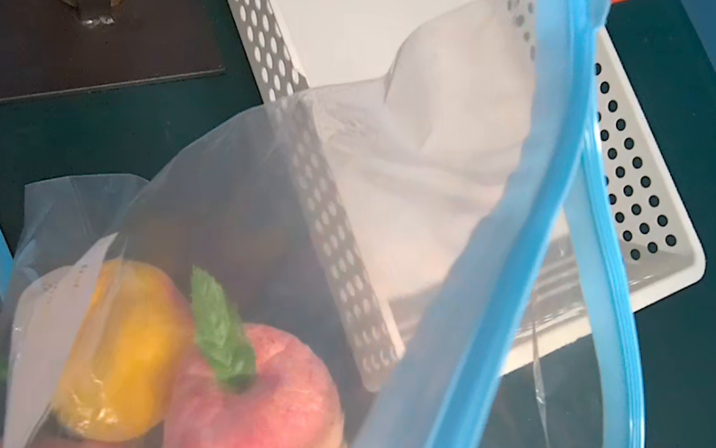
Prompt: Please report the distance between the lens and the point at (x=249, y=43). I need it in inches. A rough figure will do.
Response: ~15 in.

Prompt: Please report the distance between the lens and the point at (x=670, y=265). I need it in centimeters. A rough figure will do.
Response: ~39 cm.

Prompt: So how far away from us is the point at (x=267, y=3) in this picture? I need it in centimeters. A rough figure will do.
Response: ~33 cm.

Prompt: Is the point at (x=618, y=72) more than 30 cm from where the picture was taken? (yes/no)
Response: Yes.

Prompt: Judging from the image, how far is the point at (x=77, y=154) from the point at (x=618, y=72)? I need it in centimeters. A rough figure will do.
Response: ~37 cm.

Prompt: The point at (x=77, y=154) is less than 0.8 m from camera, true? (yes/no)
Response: Yes.

